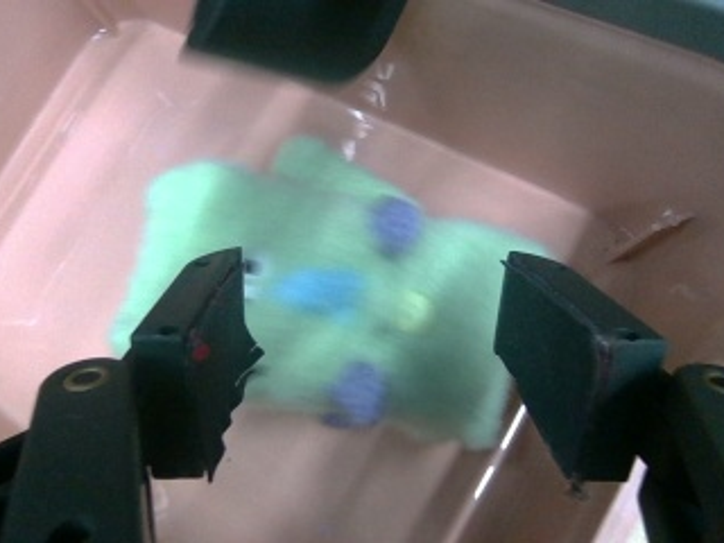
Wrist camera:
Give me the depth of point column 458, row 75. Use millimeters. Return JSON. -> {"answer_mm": 143}
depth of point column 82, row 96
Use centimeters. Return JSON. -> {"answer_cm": 20.9}
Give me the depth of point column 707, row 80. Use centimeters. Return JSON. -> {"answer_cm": 10.1}
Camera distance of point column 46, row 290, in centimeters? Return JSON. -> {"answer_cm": 19.1}
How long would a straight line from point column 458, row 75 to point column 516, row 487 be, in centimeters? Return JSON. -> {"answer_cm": 12.4}
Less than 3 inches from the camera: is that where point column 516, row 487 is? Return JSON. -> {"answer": false}
